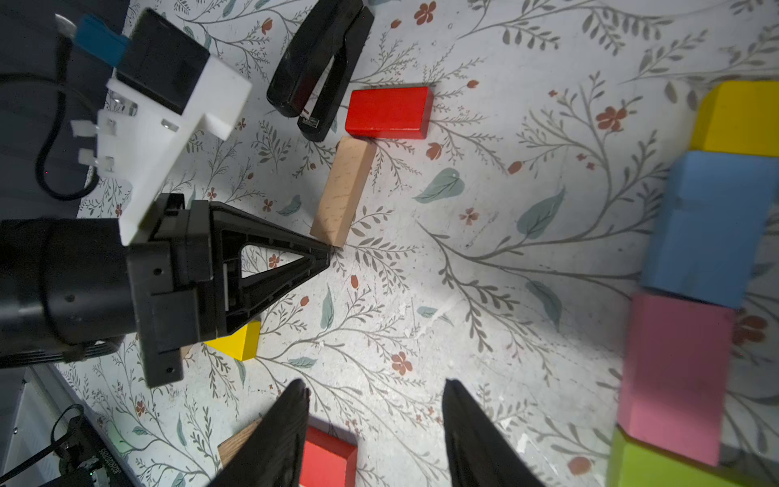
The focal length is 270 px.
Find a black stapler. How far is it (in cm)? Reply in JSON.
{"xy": [334, 29], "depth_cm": 19.5}
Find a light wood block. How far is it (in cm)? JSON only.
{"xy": [355, 153], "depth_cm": 20.0}
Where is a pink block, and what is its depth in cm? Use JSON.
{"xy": [677, 354], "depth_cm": 11.9}
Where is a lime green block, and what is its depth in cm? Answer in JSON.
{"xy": [642, 465], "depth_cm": 12.0}
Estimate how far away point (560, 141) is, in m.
0.159
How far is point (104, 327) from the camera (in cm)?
13.0
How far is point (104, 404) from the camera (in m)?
0.334
